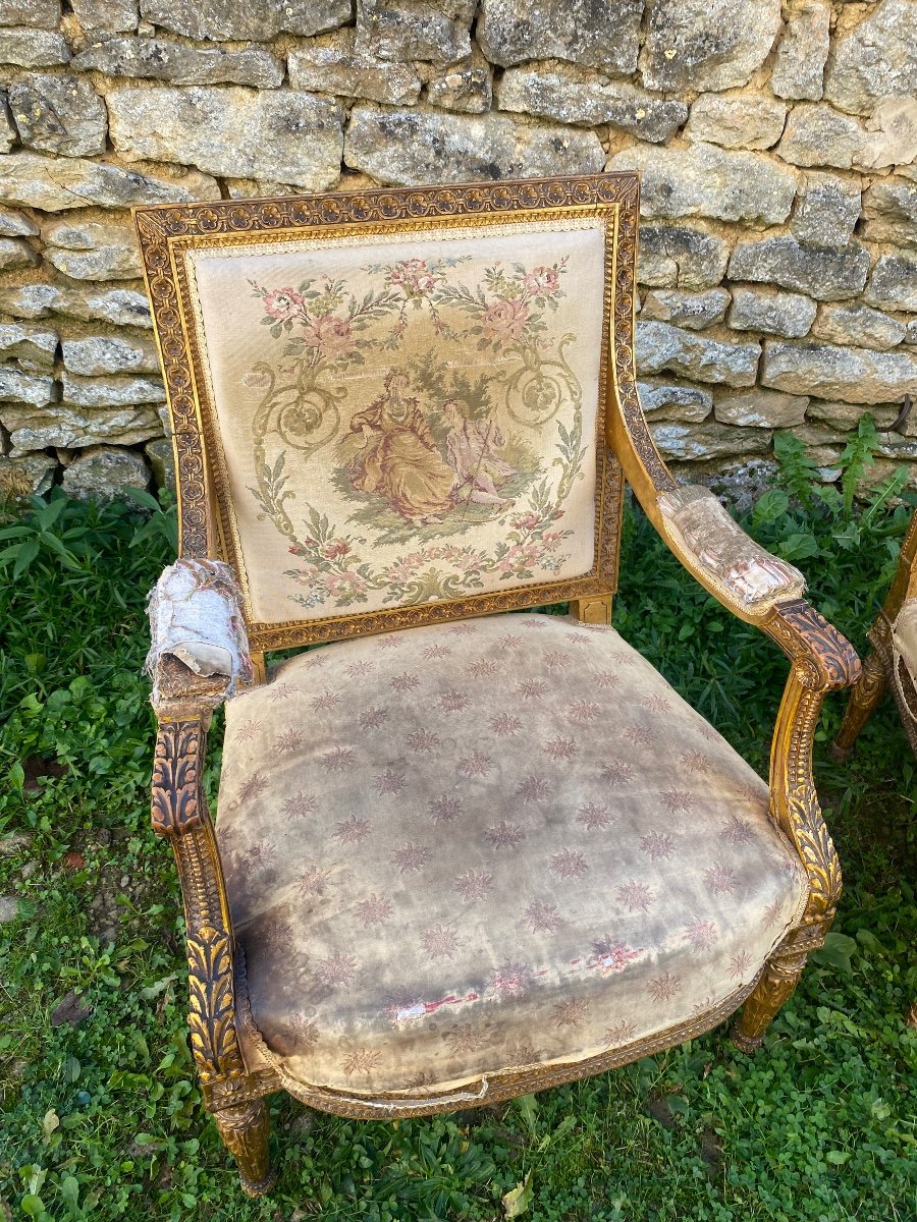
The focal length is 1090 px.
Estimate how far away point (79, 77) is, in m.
1.443
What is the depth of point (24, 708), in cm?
165.3
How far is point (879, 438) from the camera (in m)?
1.916
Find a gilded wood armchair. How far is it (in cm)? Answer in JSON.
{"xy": [436, 716], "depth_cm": 114.7}
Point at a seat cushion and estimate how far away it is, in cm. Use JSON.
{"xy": [485, 853], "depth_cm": 102.1}
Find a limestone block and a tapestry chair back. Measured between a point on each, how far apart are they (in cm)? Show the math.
Limestone block: at (461, 147), depth ≈ 152.5 cm
Tapestry chair back: at (396, 398), depth ≈ 116.2 cm
Difference in the image plane ≈ 43.0 cm
Depth difference = 152.5 - 116.2 = 36.3 cm
Distance = √(difference in the image plane² + depth difference²) = √(43.0² + 36.3²) = 56.3 cm
